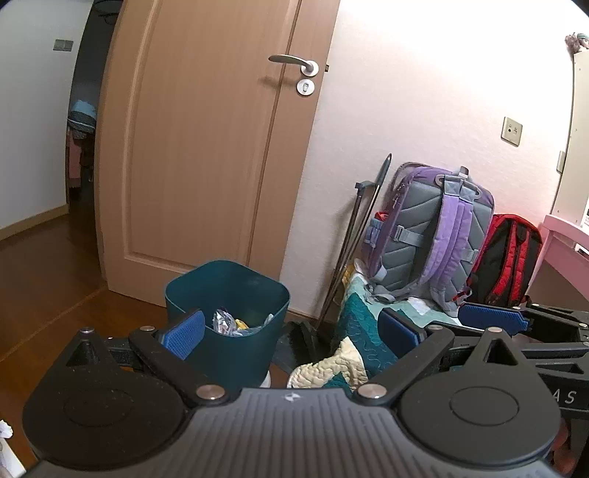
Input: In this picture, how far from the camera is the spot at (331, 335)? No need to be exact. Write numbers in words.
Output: One hundred one centimetres.
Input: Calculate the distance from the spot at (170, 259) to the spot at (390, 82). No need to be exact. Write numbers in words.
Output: One hundred one centimetres.
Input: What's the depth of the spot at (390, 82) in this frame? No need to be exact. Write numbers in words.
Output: Seventy-four centimetres.
